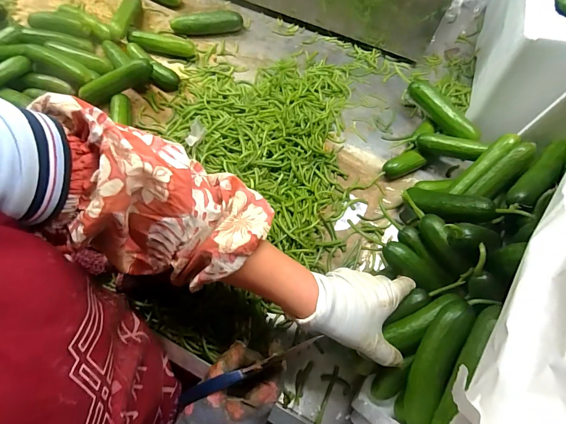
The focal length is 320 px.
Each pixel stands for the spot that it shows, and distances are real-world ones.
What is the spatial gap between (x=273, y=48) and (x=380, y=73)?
20.7 centimetres

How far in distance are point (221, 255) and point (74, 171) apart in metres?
0.120

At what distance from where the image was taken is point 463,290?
0.346 m

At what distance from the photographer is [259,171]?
0.466 metres

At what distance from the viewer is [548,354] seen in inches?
5.56

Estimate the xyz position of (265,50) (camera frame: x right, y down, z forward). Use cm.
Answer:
(-3.3, -30.4, 60.4)

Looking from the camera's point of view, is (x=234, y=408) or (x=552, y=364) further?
(x=234, y=408)

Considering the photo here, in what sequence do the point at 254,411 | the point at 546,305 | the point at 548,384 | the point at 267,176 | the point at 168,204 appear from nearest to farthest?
the point at 548,384 → the point at 546,305 → the point at 168,204 → the point at 254,411 → the point at 267,176

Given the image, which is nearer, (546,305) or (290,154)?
(546,305)

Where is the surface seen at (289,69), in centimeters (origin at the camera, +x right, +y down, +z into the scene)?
(1.2, -25.7, 57.9)

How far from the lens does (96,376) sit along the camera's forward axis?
0.737 ft

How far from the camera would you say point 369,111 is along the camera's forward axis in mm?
558

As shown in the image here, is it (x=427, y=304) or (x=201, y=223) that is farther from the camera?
(x=427, y=304)

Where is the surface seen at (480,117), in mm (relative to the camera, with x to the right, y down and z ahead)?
(303, -144, 491)

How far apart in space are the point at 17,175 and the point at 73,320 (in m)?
0.099

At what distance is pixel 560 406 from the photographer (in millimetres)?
128

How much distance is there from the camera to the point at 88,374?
218 millimetres

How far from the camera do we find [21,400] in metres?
0.162

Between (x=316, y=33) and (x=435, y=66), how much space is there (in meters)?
0.235

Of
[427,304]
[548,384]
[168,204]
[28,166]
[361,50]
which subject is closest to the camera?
[548,384]

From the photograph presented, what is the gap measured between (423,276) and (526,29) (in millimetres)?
311

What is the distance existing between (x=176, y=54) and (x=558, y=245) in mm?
605

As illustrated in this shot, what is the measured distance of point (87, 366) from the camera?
0.720 feet
